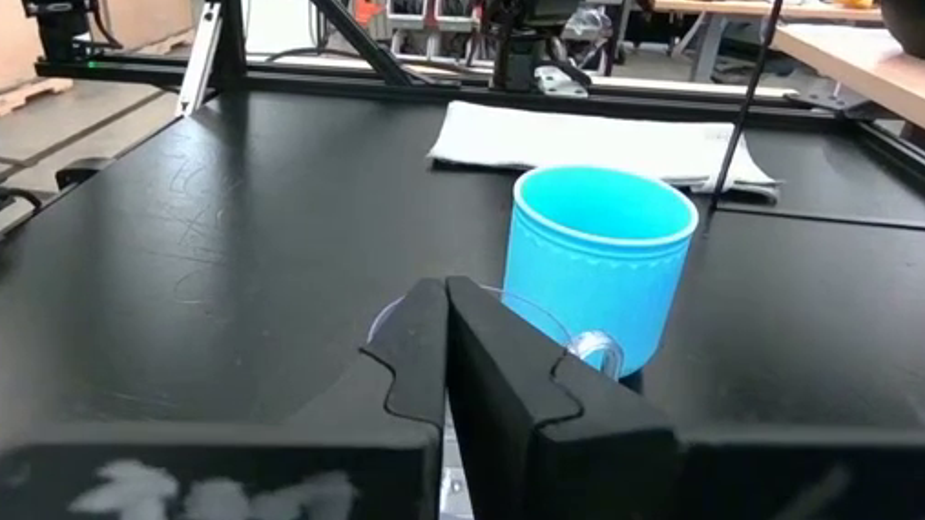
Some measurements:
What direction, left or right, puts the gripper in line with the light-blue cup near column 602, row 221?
right

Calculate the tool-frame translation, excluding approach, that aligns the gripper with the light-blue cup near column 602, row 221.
right by 112 millimeters, down by 71 millimeters

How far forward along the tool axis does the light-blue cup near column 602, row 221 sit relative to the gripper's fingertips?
208 millimeters

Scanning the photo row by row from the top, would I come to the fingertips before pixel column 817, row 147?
no

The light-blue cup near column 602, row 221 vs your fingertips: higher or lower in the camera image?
higher

